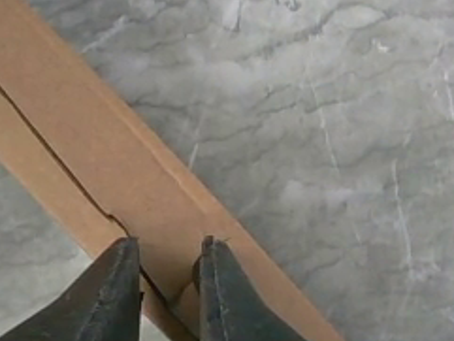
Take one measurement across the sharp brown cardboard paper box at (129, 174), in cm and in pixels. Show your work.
Actual size: about 2.7 cm
Endpoints: (70, 231), (162, 143)
Size in the image = sqrt((162 - 70)^2 + (231 - 143)^2) = 127 px
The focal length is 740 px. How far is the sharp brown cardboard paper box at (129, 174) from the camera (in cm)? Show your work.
Depth = focal length * actual size / size in the image = 740 * 2.7 / 127 = 15.7 cm
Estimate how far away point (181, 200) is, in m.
0.15
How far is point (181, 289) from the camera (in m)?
0.15
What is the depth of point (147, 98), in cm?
24.8
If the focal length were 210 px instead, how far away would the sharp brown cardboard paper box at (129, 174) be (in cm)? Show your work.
Depth = focal length * actual size / size in the image = 210 * 2.7 / 127 = 4.5 cm
